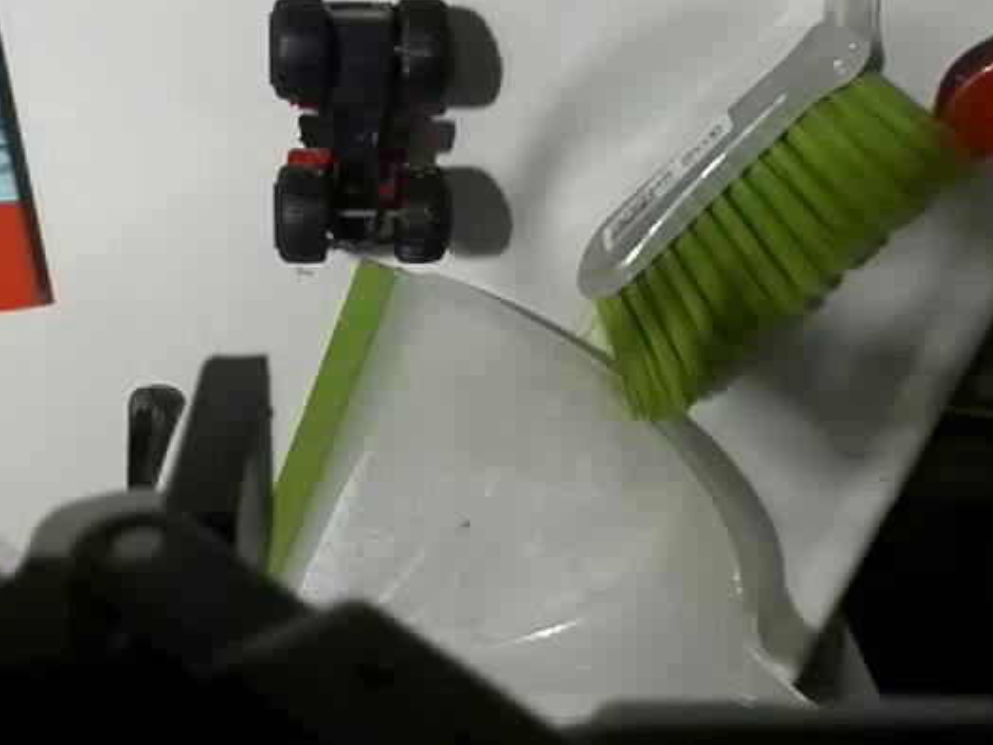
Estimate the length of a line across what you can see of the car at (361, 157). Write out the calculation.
Actual span: about 8.0 cm
Edge pixels: (361, 2), (361, 249)
Span in the image = 249 - 2 = 247 px
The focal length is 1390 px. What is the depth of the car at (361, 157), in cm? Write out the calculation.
Distance = focal length * actual span / span in the image = 1390 * 8.0 / 247 = 45.0 cm
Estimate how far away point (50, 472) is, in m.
0.539
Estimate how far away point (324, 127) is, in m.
0.431
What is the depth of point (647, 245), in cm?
46.5
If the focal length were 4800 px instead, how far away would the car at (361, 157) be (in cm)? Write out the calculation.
Distance = focal length * actual span / span in the image = 4800 * 8.0 / 247 = 155.5 cm
